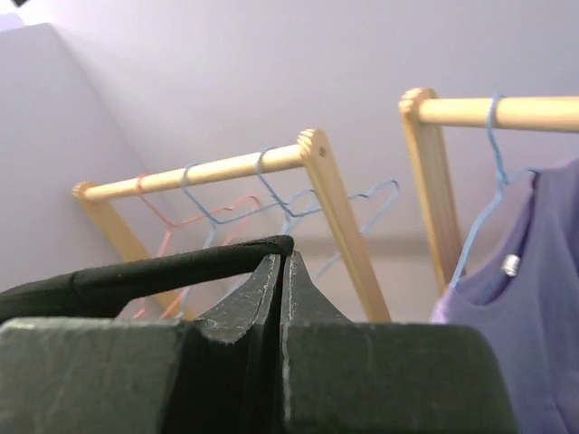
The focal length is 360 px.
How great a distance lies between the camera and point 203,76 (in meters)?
0.658

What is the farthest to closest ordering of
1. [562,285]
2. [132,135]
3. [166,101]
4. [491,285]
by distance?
1. [132,135]
2. [166,101]
3. [562,285]
4. [491,285]

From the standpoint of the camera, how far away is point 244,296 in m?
0.095

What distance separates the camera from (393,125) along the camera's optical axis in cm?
57.6

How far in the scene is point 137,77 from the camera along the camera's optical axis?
28.22 inches

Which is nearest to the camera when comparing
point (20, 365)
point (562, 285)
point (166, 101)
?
point (20, 365)

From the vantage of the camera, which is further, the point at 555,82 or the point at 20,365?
the point at 555,82

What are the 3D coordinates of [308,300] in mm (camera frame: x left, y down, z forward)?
(-3, 22, 91)

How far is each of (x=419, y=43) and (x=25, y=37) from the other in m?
0.710

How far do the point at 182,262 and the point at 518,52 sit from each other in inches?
19.72

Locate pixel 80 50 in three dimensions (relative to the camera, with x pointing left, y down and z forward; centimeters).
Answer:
(44.7, -34.3, 73.0)

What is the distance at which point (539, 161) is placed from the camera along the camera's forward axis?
1.682 feet

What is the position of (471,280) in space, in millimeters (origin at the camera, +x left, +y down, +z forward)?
(-192, 72, 389)

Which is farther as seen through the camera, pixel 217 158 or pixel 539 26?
pixel 217 158

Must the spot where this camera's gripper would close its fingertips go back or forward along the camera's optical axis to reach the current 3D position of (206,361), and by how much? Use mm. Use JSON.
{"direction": "back", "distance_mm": 107}

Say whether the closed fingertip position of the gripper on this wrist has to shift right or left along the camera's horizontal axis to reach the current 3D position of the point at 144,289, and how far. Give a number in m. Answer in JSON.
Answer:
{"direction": "left", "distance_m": 0.066}

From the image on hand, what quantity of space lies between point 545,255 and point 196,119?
65.1 cm

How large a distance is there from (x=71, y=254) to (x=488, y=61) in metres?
0.794

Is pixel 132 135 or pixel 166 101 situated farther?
pixel 132 135

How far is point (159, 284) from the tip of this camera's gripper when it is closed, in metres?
0.062

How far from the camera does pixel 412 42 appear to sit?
0.489 metres

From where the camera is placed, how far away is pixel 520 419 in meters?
0.529

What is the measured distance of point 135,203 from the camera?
0.841m

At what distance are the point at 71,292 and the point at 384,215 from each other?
0.587 metres

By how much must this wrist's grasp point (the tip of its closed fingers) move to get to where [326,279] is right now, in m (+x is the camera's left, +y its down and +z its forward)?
(-0.077, 0.138, 0.714)

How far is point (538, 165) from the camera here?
51.7 centimetres

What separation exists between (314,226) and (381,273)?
17.8 cm
